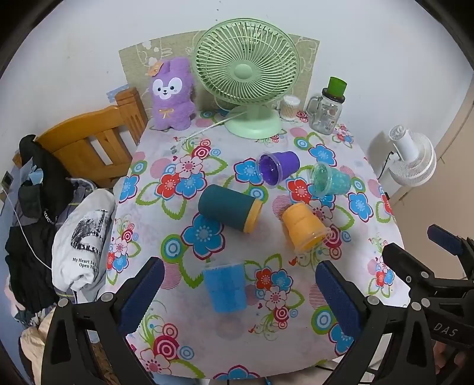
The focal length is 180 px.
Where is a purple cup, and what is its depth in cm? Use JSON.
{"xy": [282, 163], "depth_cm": 35.7}
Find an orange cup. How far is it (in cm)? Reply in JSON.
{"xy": [307, 232], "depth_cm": 28.3}
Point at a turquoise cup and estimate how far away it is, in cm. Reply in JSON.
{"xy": [328, 181], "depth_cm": 33.7}
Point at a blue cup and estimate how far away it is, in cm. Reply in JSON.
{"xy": [224, 281], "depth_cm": 24.7}
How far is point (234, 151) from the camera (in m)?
0.46
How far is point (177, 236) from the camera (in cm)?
34.3
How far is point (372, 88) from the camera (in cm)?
45.5
